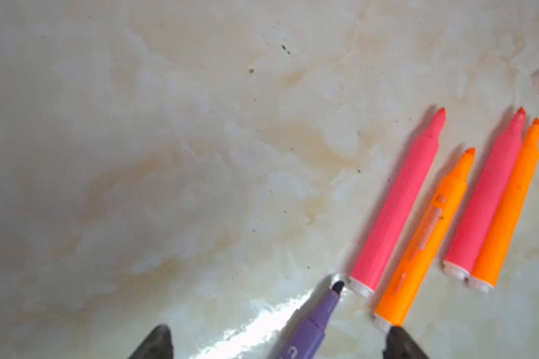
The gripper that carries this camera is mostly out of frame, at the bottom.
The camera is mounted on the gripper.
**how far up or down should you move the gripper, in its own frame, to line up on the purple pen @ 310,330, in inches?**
Down 2.9 in.

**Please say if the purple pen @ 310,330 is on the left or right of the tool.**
Right.

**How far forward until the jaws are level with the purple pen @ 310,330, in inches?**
Approx. 2.4 in.

